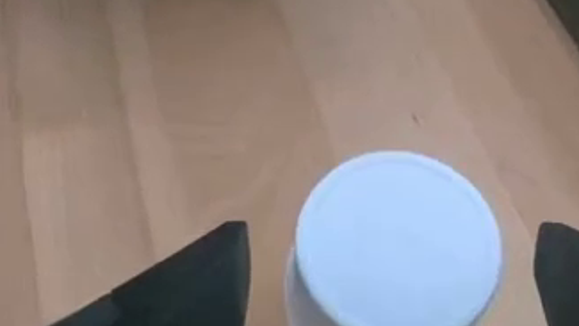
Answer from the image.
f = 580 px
Query: i need the depth for the pill bottle at (391,273)
A rough figure will do. Spell it out.
Result: Ten centimetres.
